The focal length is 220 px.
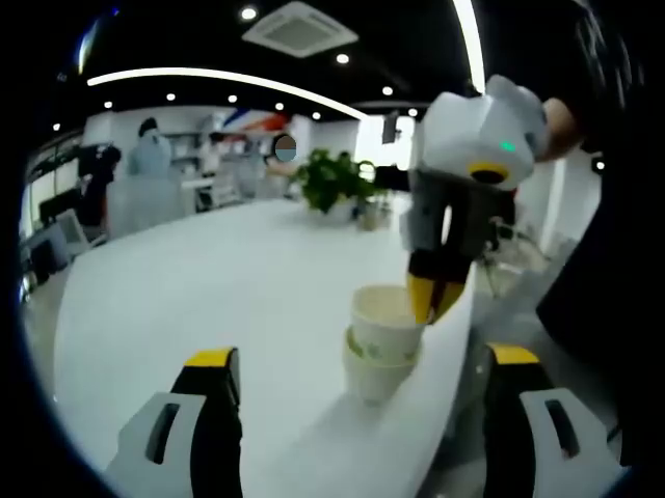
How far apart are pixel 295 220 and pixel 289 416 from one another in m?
0.809

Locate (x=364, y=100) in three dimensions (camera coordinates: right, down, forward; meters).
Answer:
(0.203, -3.672, 4.291)

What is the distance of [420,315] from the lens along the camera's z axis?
177 mm

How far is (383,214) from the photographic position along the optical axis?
877 millimetres

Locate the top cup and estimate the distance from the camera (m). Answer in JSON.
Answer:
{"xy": [382, 311], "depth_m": 0.198}

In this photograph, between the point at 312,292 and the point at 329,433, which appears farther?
the point at 312,292

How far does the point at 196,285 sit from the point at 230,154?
4962mm

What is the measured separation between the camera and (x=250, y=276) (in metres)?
0.455

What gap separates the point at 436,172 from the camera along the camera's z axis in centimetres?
14.3

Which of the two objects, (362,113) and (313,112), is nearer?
(362,113)

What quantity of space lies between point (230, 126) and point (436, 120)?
18.201 ft

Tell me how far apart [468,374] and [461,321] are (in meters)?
0.126

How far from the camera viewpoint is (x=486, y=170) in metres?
0.107

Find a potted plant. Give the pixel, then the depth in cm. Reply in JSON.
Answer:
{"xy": [333, 176], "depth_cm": 72.5}

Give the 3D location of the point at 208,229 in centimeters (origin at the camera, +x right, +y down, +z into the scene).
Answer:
(-56.4, -9.8, 70.8)

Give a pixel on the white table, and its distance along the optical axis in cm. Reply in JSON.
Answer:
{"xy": [208, 291], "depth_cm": 37.8}

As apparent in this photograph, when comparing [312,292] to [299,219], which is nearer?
[312,292]

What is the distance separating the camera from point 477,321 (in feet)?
1.208

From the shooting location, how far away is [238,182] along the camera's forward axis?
7.516 feet

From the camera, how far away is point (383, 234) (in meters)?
0.828
